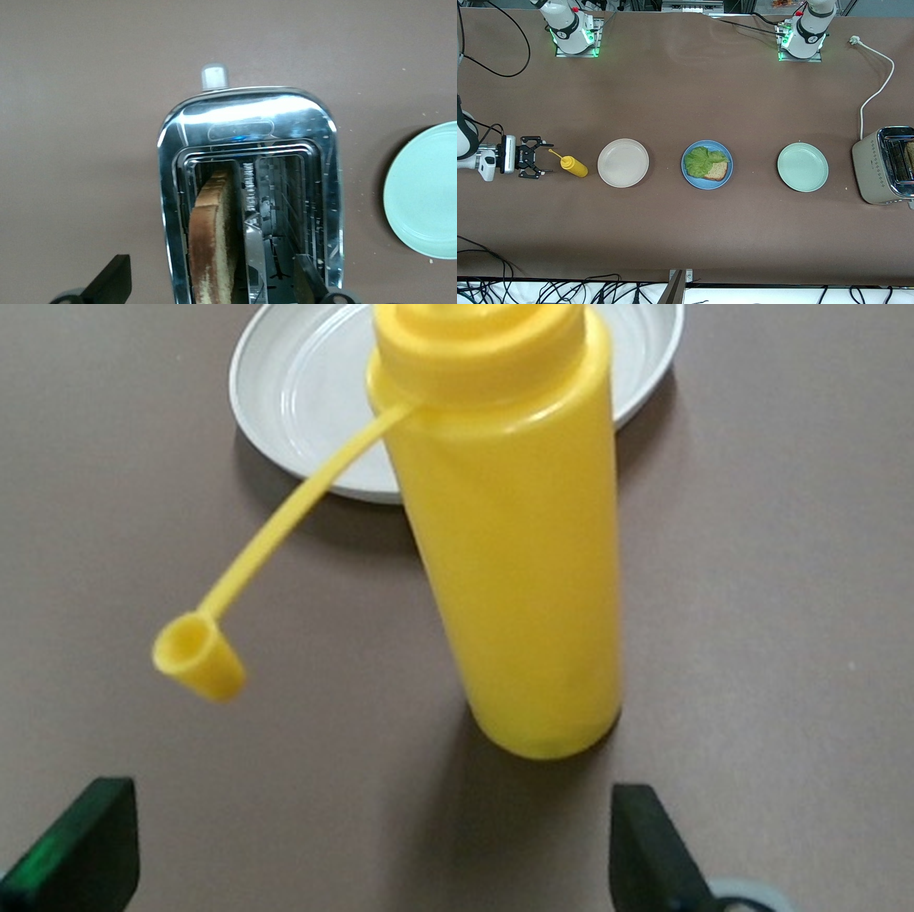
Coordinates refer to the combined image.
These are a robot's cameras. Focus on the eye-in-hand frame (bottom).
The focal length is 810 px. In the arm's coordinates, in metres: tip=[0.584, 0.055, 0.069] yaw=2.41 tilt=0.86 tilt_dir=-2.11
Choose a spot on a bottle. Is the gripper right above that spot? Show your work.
Bottle: pixel (503, 527)
Spot straight below the gripper: (453, 902)
Error right in the picture ≈ 0.033 m
Error up in the picture ≈ 0.039 m
Picture right, in the arm's axes = (cos(yaw), sin(yaw)) = (cos(2.41), sin(2.41)) = (-0.744, 0.668)
Picture up, in the arm's axes = (-sin(yaw), cos(yaw)) = (-0.668, -0.744)
Move = error right · picture right + error up · picture up = 0.033 · (-0.744, 0.668) + 0.039 · (-0.668, -0.744) = (-0.051, -0.007) m
Goal = tip + move = (0.584, 0.055) + (-0.051, -0.007) = (0.533, 0.048) m
Distance to move = √((-0.051)² + (-0.007)²) = 0.051 m
Lined up (within 0.02 m)? 0.051 ≥ 0.02, so no
